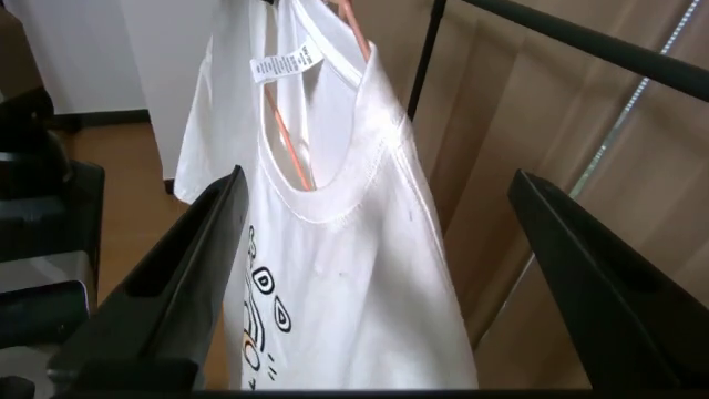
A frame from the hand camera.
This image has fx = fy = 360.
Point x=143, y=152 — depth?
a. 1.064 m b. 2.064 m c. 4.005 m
b
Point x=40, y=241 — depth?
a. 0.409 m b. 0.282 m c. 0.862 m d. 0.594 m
a
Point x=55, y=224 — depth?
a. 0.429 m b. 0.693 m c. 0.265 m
a
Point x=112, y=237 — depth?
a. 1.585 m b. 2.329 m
a
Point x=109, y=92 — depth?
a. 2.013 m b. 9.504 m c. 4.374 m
a
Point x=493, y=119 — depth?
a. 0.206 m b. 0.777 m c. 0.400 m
b
